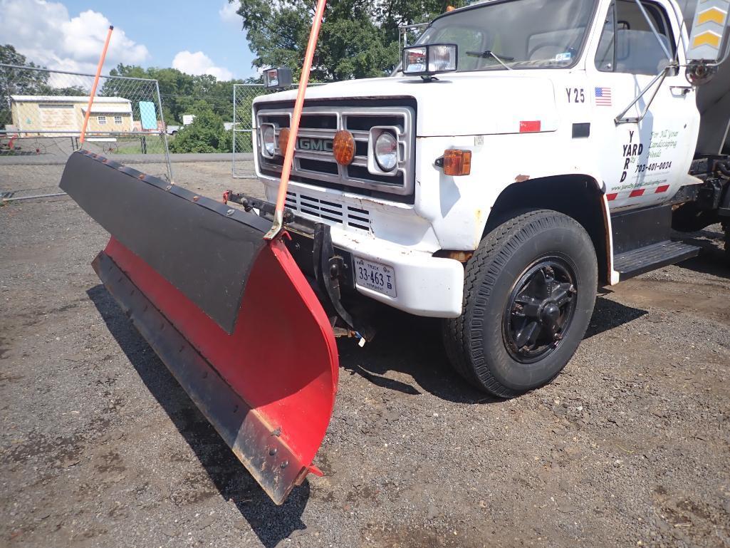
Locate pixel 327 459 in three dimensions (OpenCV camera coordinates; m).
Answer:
(-0.20, 0.96, 2.81)

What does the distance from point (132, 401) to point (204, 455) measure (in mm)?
782

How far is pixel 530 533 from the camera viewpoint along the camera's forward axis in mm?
2322

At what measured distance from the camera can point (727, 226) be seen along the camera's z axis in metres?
5.55

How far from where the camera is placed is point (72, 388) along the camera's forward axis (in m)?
3.47

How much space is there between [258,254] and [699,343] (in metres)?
3.60

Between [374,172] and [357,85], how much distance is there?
28.6 inches

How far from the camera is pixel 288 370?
8.57 feet

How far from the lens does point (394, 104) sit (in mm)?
2727

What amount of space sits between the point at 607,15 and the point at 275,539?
3647 millimetres

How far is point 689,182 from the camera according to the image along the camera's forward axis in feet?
15.0

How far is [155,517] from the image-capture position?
240 cm

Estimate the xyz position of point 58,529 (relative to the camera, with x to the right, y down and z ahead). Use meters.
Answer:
(-1.32, 1.10, 2.33)

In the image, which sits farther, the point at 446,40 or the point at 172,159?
the point at 172,159

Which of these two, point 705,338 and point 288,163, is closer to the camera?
point 288,163

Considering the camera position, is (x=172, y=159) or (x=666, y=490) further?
(x=172, y=159)

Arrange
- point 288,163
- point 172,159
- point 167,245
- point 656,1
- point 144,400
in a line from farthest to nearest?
1. point 172,159
2. point 656,1
3. point 144,400
4. point 167,245
5. point 288,163

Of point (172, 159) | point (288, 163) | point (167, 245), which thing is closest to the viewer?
point (288, 163)

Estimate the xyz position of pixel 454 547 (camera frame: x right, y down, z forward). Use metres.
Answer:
(0.37, 1.14, 2.25)

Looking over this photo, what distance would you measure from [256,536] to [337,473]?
526mm

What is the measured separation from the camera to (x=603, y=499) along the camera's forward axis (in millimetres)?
2508

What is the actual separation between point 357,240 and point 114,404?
180 cm

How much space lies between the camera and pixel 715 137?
5.57 m
